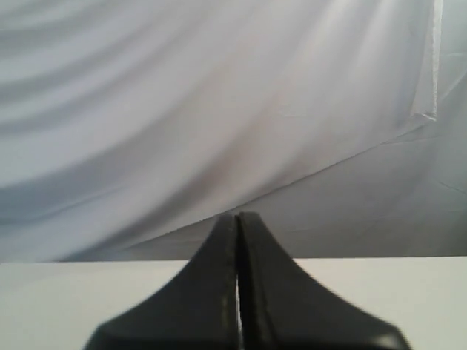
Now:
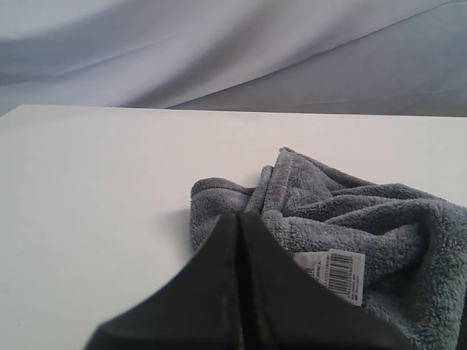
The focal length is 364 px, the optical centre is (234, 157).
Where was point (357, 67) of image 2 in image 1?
[313, 198]
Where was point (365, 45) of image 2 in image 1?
[318, 180]
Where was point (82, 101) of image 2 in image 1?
[56, 239]
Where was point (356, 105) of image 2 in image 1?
[317, 231]
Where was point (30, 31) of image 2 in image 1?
[11, 178]
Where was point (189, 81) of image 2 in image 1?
[161, 215]
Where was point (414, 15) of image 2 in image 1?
[355, 155]
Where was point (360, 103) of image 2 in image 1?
[320, 229]
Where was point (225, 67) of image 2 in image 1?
[195, 202]
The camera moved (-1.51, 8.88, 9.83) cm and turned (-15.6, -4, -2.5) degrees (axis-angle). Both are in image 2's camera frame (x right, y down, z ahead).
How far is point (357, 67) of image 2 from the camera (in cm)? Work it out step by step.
In image 1: (313, 198)
Lens distortion: small
With the camera's turn undone = (313, 198) rotated by (15.6, 4, 2.5) degrees = (341, 102)
Parallax in y = 102 − 67 = 35 px
Pixels from centre = 102 − 157 = -55 px
Depth = (focal length × move down − pixels from centre × move ahead) / parallax = (364 × 8.88 − (-55) × 9.83) / 35 = (3232.32 − (-540.65)) / 35 = 3772.97 / 35 = 107.8 cm
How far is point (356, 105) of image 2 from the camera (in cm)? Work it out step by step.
In image 1: (317, 231)
Lens distortion: small
With the camera's turn undone = (317, 231) rotated by (15.6, 4, 2.5) degrees = (341, 135)
Parallax in y = 135 − 105 = 30 px
Pixels from centre = 135 − 157 = -22 px
Depth = (focal length × move down − pixels from centre × move ahead) / parallax = (364 × 8.88 − (-22) × 9.83) / 30 = (3232.32 − (-216.26)) / 30 = 3448.58 / 30 = 115.0 cm
